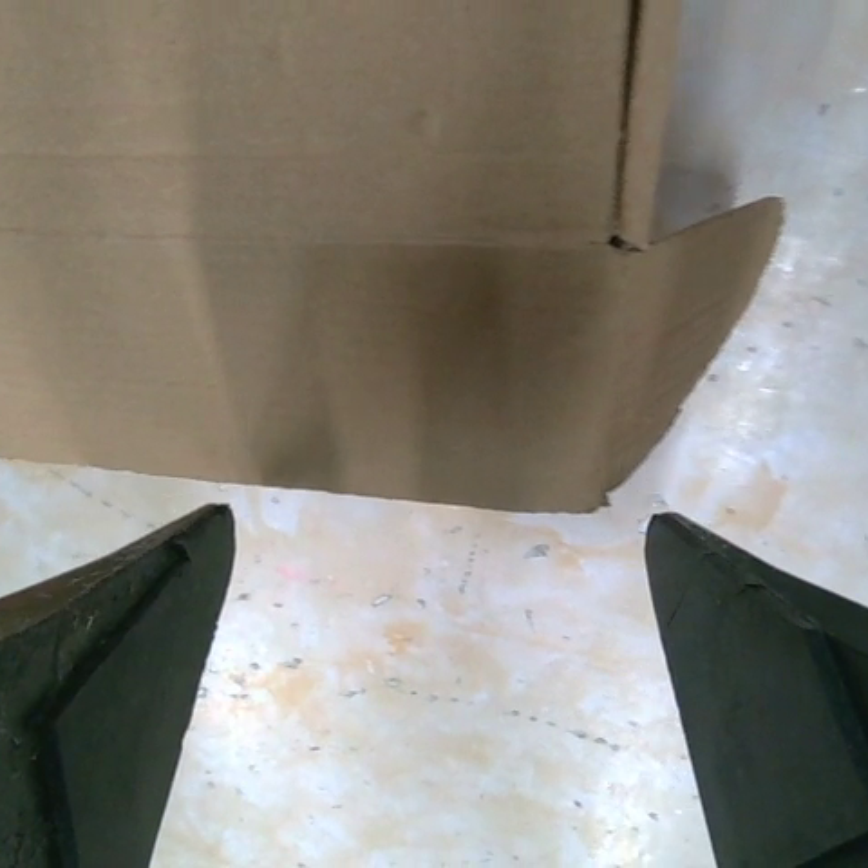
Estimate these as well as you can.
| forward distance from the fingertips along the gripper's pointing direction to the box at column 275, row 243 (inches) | 1.0 |
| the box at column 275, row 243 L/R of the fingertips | left |
